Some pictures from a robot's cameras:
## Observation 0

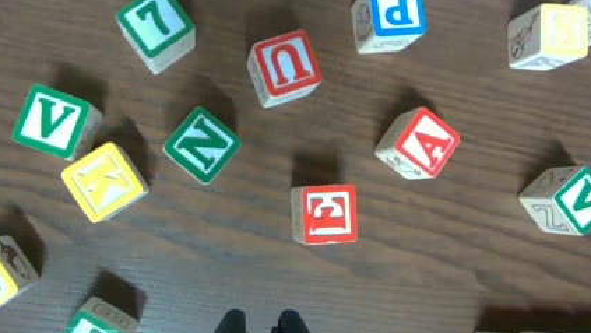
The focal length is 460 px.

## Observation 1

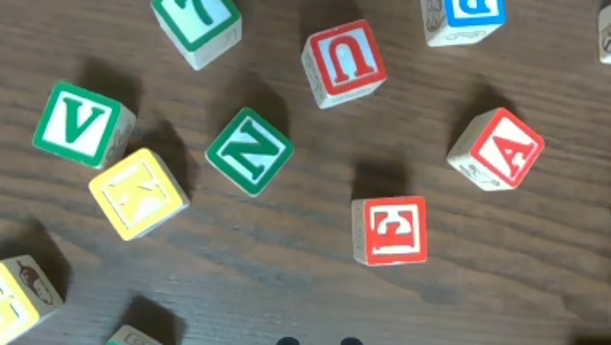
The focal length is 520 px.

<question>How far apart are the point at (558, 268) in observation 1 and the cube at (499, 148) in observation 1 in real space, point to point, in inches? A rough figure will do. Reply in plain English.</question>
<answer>The Euclidean distance from the point at (558, 268) in observation 1 to the cube at (499, 148) in observation 1 measures 3 inches.</answer>
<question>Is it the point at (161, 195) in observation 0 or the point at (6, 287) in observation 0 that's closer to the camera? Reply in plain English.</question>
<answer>Comparing the point at (161, 195) in observation 0 with the point at (6, 287) in observation 0, the nearer to the camera is the point at (6, 287) in observation 0.</answer>
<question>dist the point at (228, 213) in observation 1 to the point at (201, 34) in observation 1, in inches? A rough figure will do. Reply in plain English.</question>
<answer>From the point at (228, 213) in observation 1 to the point at (201, 34) in observation 1 it is 3 inches.</answer>
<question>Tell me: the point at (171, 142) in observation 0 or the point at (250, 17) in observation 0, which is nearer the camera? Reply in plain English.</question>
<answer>When the point at (171, 142) in observation 0 and the point at (250, 17) in observation 0 are compared by distance to the camera, the closer is the point at (171, 142) in observation 0.</answer>
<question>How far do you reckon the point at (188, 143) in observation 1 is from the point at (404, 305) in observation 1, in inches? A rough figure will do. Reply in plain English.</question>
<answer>The actual distance between the point at (188, 143) in observation 1 and the point at (404, 305) in observation 1 is close to 5 inches.</answer>
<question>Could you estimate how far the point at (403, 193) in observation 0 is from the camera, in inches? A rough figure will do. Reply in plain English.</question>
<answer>The camera sees the point at (403, 193) in observation 0 at a depth of 11 inches.</answer>
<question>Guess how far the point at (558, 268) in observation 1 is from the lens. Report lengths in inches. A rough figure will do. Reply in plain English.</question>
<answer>The depth of the point at (558, 268) in observation 1 is 11 inches.</answer>
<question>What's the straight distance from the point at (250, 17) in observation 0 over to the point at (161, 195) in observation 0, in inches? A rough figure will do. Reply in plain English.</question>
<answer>From the point at (250, 17) in observation 0 to the point at (161, 195) in observation 0 it is 5 inches.</answer>
